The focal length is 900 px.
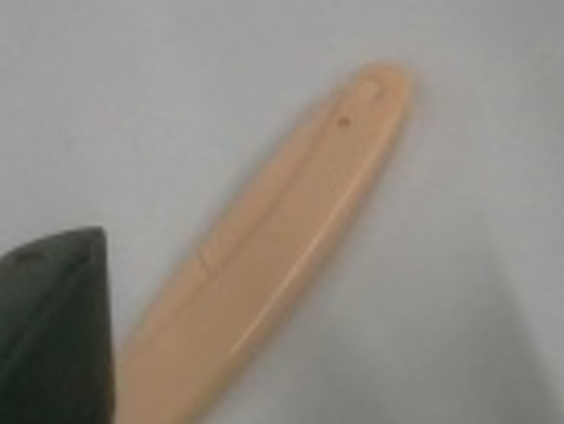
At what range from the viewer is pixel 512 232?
0.14 m

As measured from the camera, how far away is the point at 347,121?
135mm

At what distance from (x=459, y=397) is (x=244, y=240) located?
3.9 cm

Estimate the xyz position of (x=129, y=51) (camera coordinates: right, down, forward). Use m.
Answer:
(-0.025, -0.026, 0.148)

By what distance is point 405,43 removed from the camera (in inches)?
5.79

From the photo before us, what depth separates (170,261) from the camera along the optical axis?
138mm

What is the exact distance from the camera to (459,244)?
0.450 feet

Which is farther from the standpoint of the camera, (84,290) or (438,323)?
(438,323)

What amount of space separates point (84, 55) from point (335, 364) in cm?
6.5

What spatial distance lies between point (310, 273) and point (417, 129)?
2.9 cm

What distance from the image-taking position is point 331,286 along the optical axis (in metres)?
0.14

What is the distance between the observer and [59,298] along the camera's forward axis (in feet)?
0.26

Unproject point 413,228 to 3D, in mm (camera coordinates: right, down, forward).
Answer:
(21, 3, 138)

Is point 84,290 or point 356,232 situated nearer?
point 84,290

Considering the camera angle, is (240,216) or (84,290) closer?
(84,290)

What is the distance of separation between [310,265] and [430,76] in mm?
39

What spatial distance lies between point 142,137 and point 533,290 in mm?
66

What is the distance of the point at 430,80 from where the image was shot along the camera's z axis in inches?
5.71

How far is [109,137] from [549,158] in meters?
0.07

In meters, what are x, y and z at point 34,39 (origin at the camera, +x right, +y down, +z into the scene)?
(-0.041, -0.029, 0.150)

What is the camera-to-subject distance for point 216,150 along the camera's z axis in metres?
0.14
